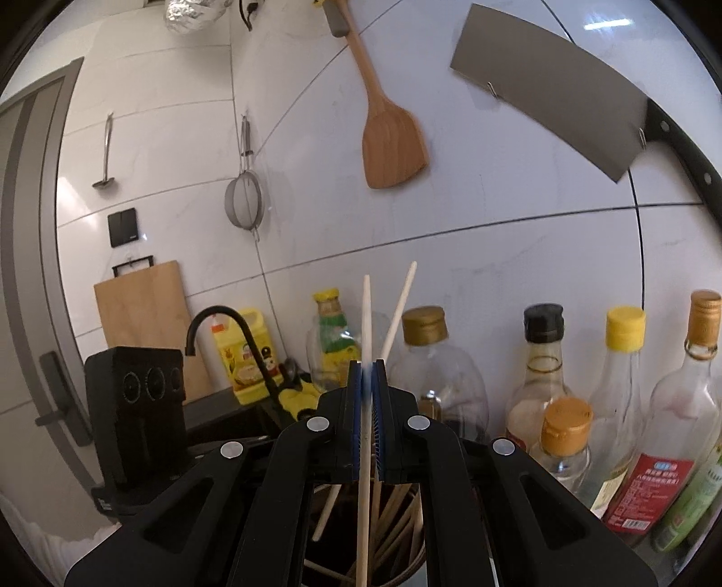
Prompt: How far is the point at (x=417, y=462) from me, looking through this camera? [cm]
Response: approx. 7 cm

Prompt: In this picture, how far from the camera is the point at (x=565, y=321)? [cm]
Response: approx. 19 cm

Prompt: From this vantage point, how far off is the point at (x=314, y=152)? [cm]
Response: approx. 40 cm

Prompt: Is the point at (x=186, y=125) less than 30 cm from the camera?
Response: no

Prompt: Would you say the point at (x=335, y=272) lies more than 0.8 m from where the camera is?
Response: no

